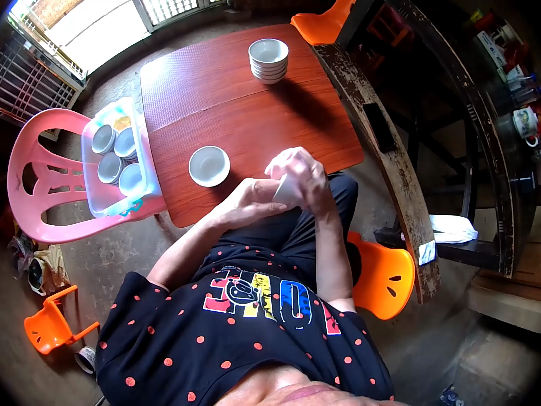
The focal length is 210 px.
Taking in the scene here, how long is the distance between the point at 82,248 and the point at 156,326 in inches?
54.39

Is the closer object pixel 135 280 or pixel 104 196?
pixel 135 280

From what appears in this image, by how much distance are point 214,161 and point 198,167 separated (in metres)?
0.046

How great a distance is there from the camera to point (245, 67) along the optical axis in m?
0.544

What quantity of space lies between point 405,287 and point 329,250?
519 millimetres

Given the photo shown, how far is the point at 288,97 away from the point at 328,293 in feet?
1.735

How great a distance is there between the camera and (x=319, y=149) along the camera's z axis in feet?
1.829

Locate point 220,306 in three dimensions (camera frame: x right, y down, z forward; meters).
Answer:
(-0.065, 0.134, 0.241)

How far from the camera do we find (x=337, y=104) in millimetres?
571

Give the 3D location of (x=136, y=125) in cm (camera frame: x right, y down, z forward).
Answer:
(-37.0, -21.5, 45.7)

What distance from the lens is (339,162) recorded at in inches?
22.28

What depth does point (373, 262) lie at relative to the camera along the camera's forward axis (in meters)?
0.771

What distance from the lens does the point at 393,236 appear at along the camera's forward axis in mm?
947

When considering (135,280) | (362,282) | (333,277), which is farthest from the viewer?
(362,282)

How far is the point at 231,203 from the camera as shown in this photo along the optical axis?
0.320 meters

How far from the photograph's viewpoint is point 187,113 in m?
0.528

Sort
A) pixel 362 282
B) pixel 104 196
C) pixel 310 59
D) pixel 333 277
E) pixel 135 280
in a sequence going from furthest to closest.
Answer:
pixel 362 282, pixel 310 59, pixel 104 196, pixel 333 277, pixel 135 280

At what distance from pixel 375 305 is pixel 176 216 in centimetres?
78.6

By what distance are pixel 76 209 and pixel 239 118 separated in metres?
1.353

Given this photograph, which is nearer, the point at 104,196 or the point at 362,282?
the point at 104,196

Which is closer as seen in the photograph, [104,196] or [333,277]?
[333,277]

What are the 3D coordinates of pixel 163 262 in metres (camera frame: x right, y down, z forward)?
(-0.197, 0.110, 0.337)

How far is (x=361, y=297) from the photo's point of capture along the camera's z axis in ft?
2.500
